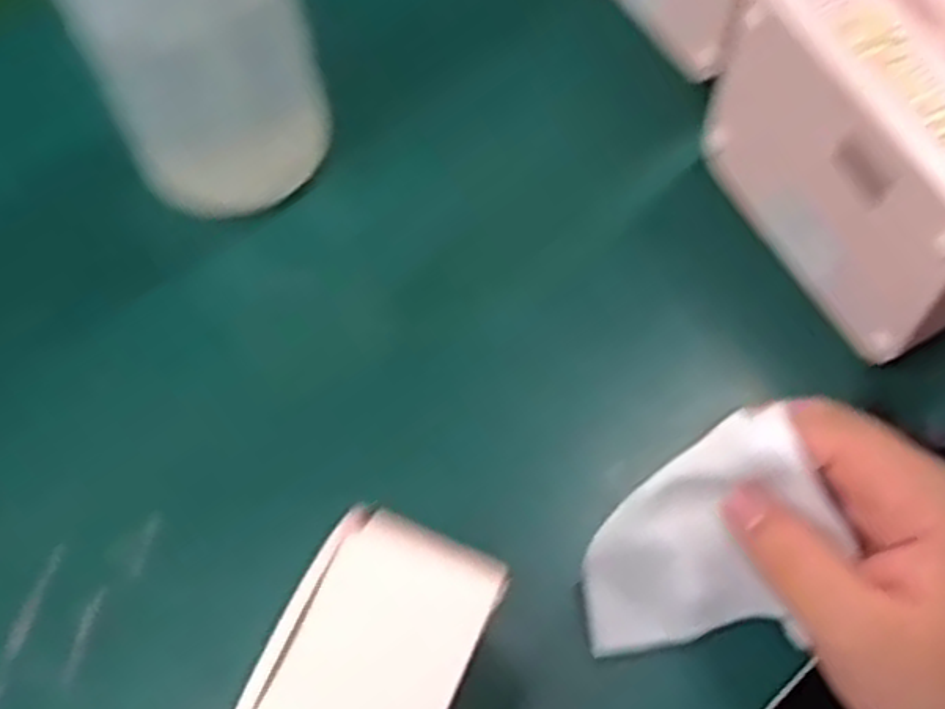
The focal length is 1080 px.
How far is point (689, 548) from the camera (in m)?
0.332
